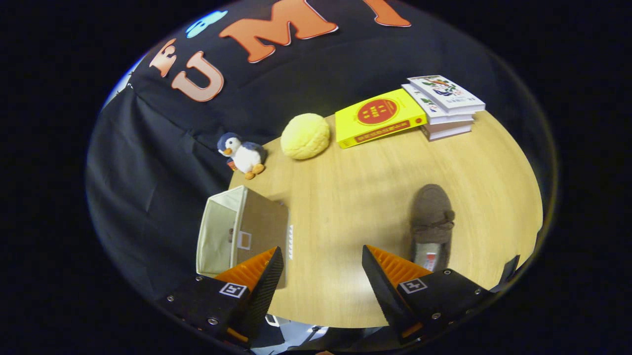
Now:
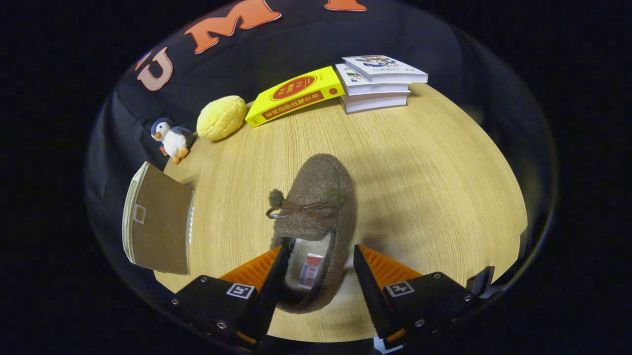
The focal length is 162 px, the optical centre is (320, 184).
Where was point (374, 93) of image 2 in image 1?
[448, 122]
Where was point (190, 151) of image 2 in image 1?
[265, 167]
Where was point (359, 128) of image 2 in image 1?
[442, 156]
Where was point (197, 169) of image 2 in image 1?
[285, 187]
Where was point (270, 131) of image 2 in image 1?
[363, 154]
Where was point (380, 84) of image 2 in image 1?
[454, 115]
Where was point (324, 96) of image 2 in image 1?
[410, 125]
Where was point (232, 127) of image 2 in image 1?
[322, 148]
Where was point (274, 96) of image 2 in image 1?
[361, 120]
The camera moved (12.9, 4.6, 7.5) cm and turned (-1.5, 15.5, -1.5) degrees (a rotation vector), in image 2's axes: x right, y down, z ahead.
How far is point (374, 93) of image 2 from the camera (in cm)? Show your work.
In image 1: (448, 122)
Lens distortion: too large to triangulate
Estimated depth ≈ 28.6 cm
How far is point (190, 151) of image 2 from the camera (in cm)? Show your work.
In image 1: (265, 167)
Lens distortion: too large to triangulate
Estimated depth ≈ 47.2 cm
